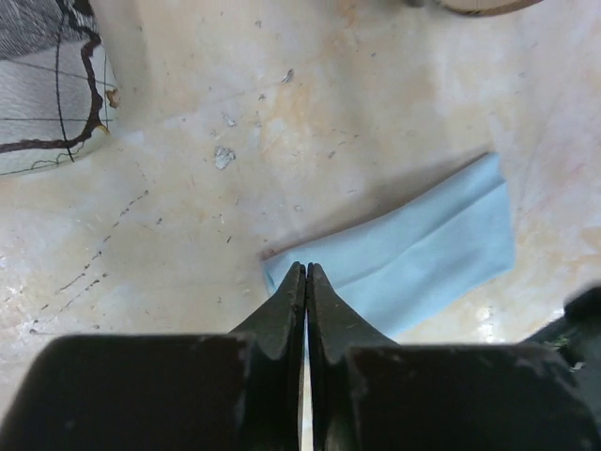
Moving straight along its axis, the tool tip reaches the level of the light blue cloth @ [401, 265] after 2.3 cm.
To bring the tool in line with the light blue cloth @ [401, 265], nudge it right.
